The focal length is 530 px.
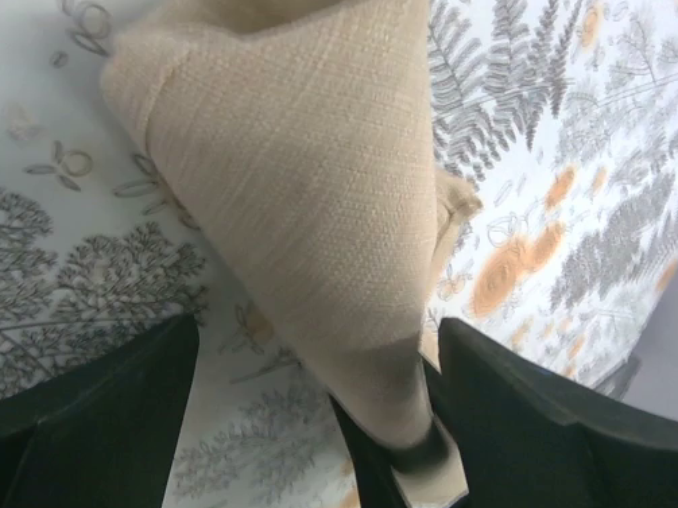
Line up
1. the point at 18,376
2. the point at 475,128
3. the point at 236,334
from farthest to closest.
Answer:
the point at 475,128 > the point at 236,334 > the point at 18,376

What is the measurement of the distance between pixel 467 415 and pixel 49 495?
0.087 meters

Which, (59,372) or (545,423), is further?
(59,372)

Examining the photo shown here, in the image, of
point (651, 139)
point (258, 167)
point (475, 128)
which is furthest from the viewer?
point (651, 139)

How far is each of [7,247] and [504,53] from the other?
167 millimetres

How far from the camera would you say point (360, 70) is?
0.098 meters

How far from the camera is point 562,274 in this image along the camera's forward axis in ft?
1.106

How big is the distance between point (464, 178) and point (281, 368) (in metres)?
0.102

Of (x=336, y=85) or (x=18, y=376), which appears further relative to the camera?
(x=18, y=376)

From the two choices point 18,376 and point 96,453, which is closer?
point 96,453

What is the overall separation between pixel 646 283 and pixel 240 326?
1.525 ft

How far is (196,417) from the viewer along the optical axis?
0.171m

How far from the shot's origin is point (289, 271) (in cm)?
11.6

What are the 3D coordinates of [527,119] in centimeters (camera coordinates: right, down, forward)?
(7.8, -5.5, 22.1)

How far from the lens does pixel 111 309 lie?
0.130m

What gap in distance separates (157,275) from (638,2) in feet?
0.772

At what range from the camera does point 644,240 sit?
428 mm

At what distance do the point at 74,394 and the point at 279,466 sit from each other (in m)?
0.152

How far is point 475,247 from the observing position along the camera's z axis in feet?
0.798

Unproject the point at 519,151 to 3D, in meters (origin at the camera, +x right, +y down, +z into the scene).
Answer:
(0.077, -0.044, 0.229)

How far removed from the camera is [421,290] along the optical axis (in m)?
0.130

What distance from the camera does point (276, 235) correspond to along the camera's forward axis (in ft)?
0.364

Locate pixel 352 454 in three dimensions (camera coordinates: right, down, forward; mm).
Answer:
(4, 65, 170)
